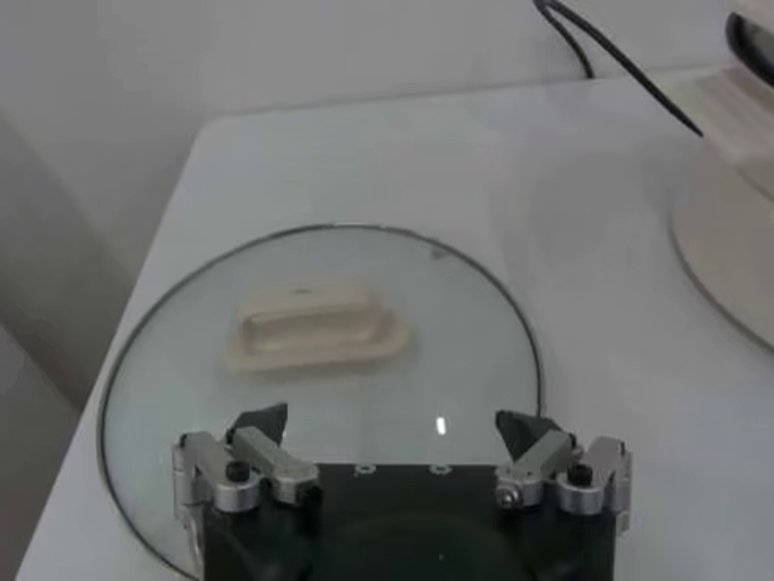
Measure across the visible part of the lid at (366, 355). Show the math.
True size ≈ 28.4 cm
Endpoints: (99, 451), (514, 303)
Size in pixels = sqrt((514 - 99)^2 + (451 - 303)^2) = 441 px
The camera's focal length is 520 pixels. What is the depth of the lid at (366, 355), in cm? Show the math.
Depth = focal length * true size / size in pixels = 520 * 28.4 / 441 = 33.5 cm
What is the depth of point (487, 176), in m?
0.48
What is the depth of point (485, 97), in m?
0.58
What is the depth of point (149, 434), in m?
0.32
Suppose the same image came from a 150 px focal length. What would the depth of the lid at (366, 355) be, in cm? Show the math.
Depth = focal length * true size / size in pixels = 150 * 28.4 / 441 = 9.7 cm
